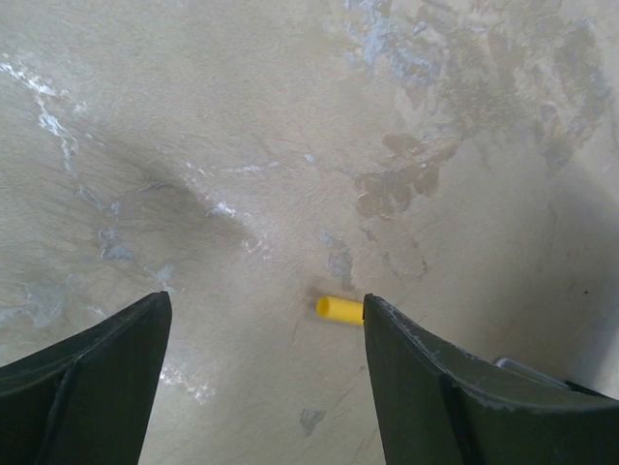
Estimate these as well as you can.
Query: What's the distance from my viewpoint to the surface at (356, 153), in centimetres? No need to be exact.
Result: 22 cm
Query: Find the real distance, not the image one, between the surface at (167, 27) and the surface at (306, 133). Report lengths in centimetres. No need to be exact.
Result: 8 cm
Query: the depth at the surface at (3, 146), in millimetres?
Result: 147 mm
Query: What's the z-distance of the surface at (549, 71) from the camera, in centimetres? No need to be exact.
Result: 27 cm
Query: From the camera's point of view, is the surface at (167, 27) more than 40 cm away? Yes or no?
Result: no
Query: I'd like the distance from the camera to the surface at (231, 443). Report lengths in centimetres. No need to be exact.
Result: 22 cm
